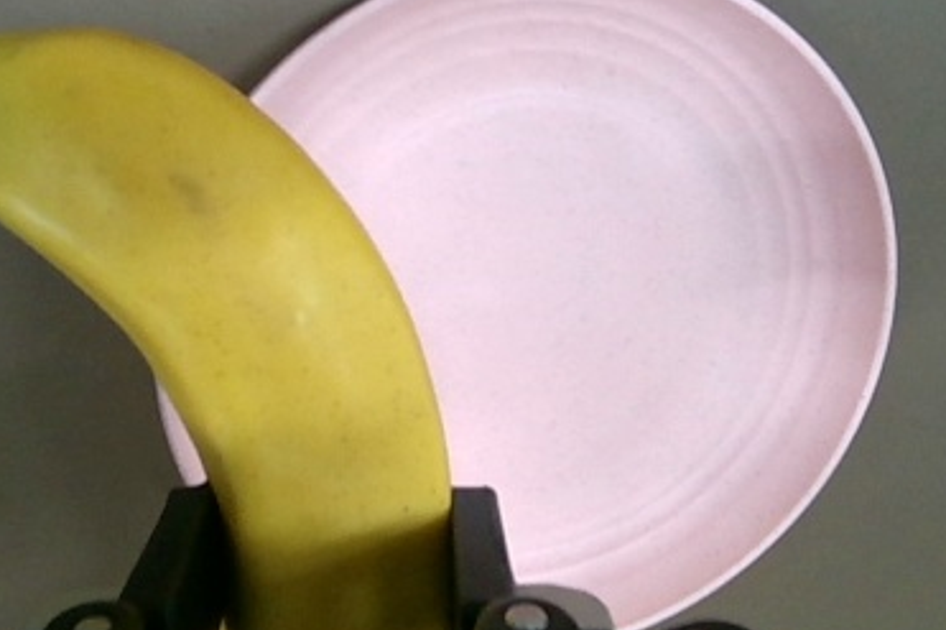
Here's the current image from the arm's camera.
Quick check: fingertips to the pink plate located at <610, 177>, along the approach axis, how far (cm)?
10.0 centimetres.

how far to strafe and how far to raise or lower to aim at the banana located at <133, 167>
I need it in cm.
2.4 centimetres left, 6.5 centimetres up.

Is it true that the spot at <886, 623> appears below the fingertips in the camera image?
Yes.

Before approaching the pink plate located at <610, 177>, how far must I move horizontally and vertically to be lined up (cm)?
6.7 centimetres right, 5.0 centimetres up.

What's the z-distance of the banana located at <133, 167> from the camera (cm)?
13.0 centimetres.

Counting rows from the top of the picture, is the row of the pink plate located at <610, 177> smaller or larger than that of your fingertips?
Smaller.

